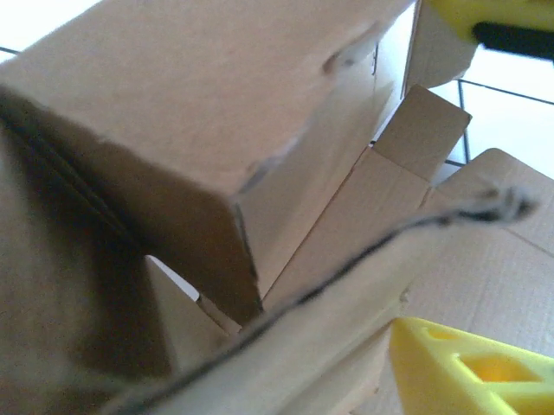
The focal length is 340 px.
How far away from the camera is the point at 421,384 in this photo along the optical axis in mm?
76

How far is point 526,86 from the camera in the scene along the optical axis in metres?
0.31

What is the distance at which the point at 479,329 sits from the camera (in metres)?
0.19

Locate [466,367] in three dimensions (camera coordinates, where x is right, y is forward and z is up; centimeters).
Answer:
(3.7, 6.5, -3.0)

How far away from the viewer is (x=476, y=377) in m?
0.06

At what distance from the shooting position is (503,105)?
0.29 m

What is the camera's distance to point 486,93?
29.5cm

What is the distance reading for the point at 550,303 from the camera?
0.20m

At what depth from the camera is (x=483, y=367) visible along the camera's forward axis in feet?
0.23

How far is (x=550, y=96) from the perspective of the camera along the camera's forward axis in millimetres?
302

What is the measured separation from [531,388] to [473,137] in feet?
0.82

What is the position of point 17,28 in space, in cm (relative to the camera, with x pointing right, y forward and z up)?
(-19.8, 26.1, 13.9)

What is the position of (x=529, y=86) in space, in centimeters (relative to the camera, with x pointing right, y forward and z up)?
(23.0, 30.6, 11.1)
